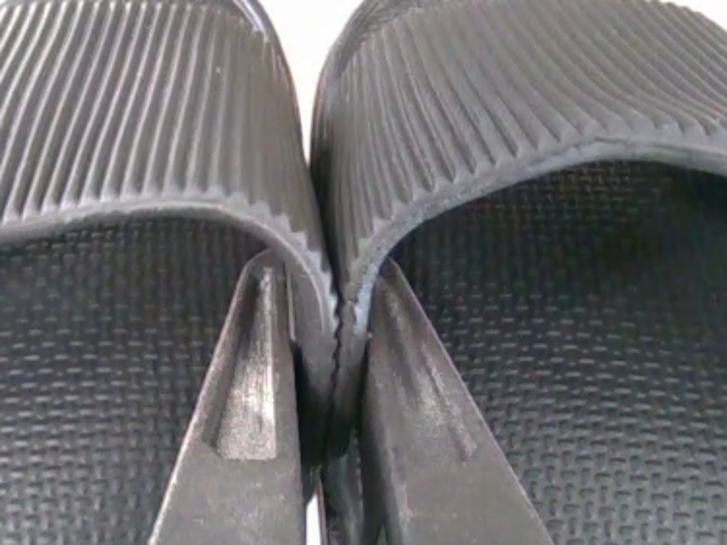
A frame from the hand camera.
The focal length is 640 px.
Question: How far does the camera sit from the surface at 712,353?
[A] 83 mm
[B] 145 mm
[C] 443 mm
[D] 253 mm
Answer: B

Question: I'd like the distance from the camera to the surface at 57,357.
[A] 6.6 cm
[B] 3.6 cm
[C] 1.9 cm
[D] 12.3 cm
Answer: D

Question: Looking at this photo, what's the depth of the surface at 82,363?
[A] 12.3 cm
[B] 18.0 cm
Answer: A

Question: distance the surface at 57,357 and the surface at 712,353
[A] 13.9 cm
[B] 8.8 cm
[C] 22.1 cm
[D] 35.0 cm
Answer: A

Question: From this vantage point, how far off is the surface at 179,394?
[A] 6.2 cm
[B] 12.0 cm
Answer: B

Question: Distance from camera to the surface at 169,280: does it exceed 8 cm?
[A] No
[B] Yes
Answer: B

